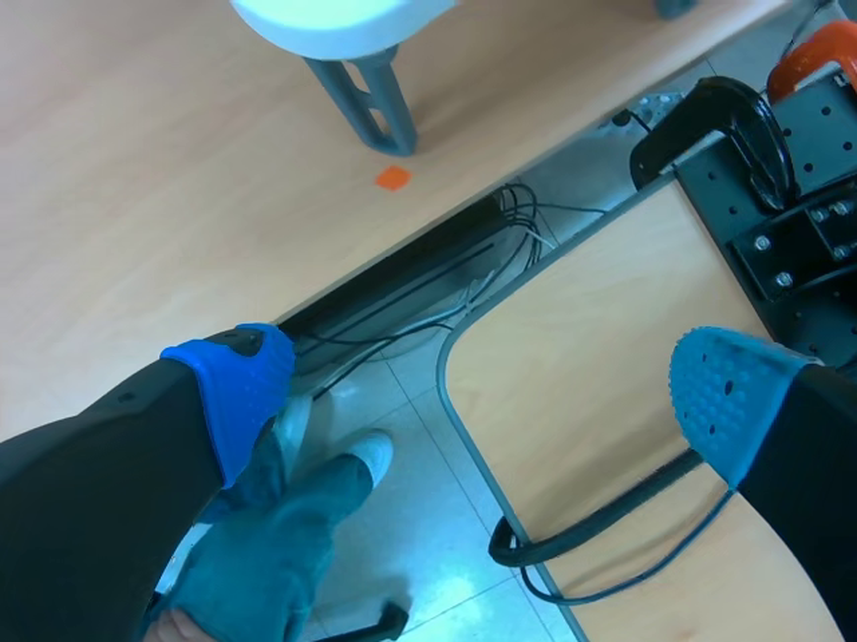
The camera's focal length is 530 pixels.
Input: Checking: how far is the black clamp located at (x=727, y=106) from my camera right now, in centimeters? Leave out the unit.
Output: 37.1
